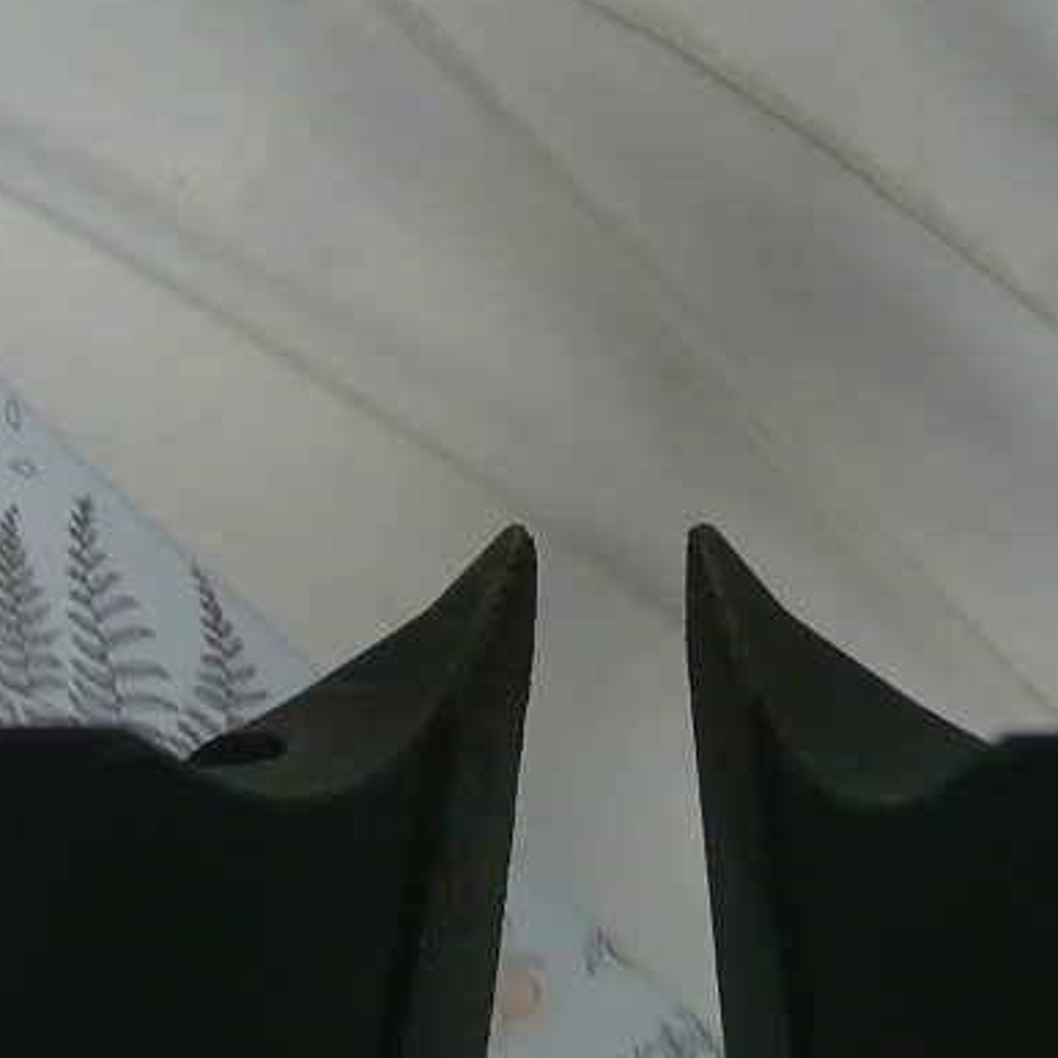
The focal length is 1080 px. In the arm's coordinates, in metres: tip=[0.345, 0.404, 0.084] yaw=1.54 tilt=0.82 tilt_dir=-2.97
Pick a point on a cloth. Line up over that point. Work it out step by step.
Cloth: at (925, 165)
Going straight down, the gripper lands at: (678, 487)
Gap right in the image ≈ 0.045 m
Gap up in the image ≈ 0.060 m
Image right, in the arm's axes = (cos(yaw), sin(yaw)) = (cos(1.54), sin(1.54)) = (0.031, 1.000)
Image up, in the arm's axes = (-sin(yaw), cos(yaw)) = (-1.000, 0.031)
Move = gap right × image right + gap up × image up = 0.045 × (0.031, 1.000) + 0.060 × (-1.000, 0.031) = (-0.059, 0.047) m
Target = tip + move = (0.345, 0.404) + (-0.059, 0.047) = (0.286, 0.451) m
Length of the move = √((-0.059)² + 0.047²) = 0.075 m
Already lined up (within 0.02 m)? 0.075 ≥ 0.02, so no
